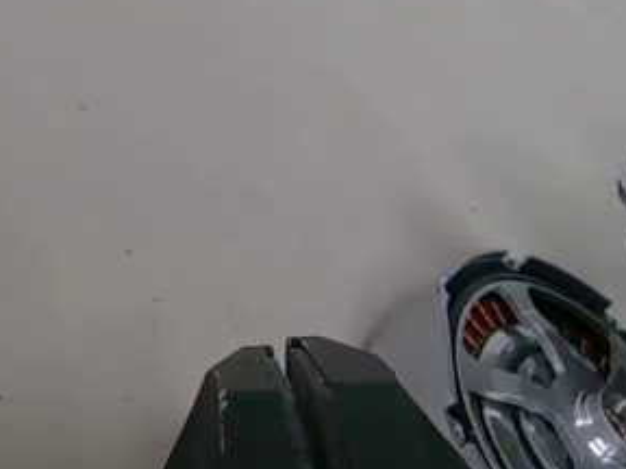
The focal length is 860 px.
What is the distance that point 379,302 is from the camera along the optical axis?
0.211 metres

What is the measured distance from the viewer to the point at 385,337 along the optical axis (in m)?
0.205

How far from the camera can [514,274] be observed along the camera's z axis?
0.689ft

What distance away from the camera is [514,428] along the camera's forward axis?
0.178 meters

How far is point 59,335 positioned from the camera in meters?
0.145

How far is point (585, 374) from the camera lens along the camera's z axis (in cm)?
20.0

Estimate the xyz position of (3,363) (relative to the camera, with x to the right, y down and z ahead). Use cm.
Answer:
(-5.0, 2.1, 13.4)

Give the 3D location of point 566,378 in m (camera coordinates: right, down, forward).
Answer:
(0.055, 0.032, 0.196)

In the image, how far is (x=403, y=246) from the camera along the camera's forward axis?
0.760 ft

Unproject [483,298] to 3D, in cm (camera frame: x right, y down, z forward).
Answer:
(3.8, 1.5, 20.1)

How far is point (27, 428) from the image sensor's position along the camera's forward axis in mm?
130

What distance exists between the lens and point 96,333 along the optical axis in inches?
5.91
